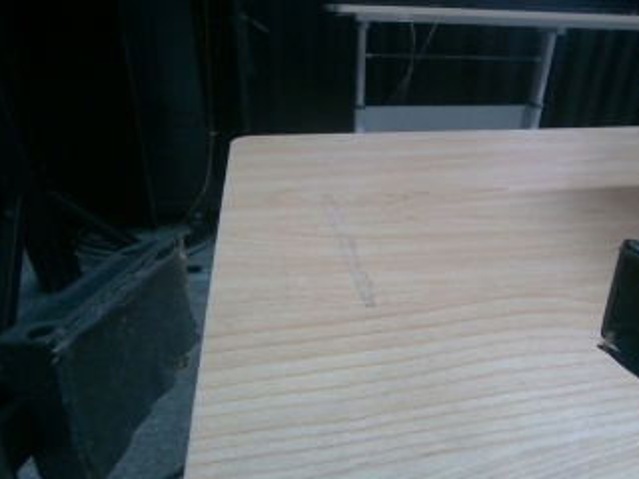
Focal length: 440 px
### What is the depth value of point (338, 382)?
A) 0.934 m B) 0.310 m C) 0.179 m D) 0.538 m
C

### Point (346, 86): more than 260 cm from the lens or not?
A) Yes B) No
B

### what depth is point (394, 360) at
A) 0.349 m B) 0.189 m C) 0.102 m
B

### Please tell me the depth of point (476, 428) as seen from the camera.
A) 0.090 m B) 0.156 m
B

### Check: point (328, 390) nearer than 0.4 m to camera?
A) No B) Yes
B

